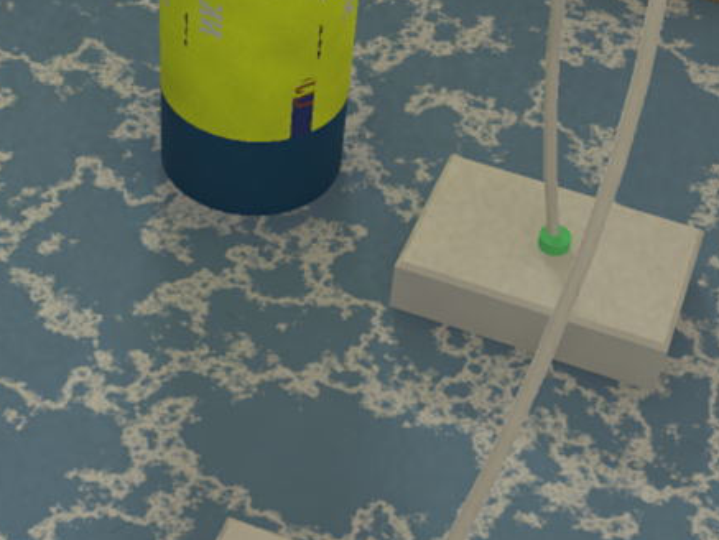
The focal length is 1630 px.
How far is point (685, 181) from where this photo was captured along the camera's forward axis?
0.69 meters

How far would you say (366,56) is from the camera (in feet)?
2.41

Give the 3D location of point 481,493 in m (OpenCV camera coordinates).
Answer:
(0.034, 0.061, 0.451)

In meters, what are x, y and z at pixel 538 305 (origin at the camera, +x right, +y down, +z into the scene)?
(0.066, 0.013, 0.598)

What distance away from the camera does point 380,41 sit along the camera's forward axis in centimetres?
74.2

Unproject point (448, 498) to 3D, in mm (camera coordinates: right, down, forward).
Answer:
(31, 79, 566)

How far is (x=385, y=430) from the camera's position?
1.916ft

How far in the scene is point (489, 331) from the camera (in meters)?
0.61

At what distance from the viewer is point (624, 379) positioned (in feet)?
1.99

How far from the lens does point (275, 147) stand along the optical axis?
0.63 meters

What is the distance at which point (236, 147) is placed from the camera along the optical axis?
24.77 inches

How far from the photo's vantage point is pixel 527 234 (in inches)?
24.55
